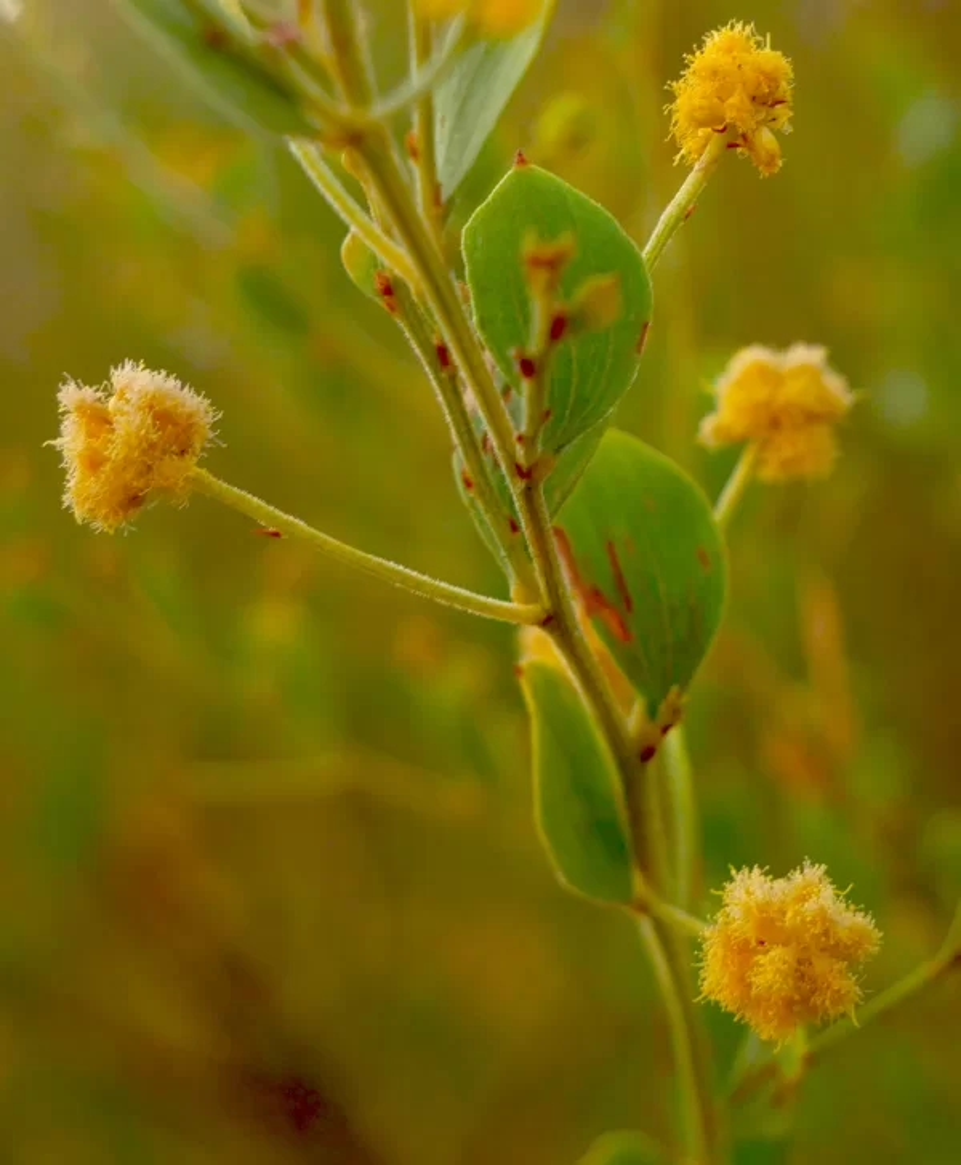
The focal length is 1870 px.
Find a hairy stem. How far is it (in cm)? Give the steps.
Pixel: (364, 556)
Opposite edges: (191, 483), (534, 624)
Size in pixels = √((534 - 191)² + (624 - 483)²) = 371 px
Physical size ≈ 1.5 cm
Distance = focal length · physical size / size in pixels = 1870 · 1.5 / 371 = 7.6 cm
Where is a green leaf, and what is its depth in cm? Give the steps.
Pixel: (508, 297)
Opposite edges: (514, 169), (598, 422)
Size in pixels = √((598 - 514)² + (422 - 169)²) = 267 px
Physical size ≈ 1.0 cm
Distance = focal length · physical size / size in pixels = 1870 · 1.0 / 267 = 7.0 cm
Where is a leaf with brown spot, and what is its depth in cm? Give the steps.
Pixel: (644, 564)
Opposite edges: (615, 430), (654, 715)
Size in pixels = √((654 - 615)² + (715 - 430)²) = 288 px
Physical size ≈ 1.3 cm
Distance = focal length · physical size / size in pixels = 1870 · 1.3 / 288 = 8.4 cm
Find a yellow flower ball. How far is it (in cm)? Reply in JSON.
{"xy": [785, 951], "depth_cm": 7.7}
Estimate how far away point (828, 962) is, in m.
0.077
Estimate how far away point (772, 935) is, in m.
0.078
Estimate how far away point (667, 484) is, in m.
0.087
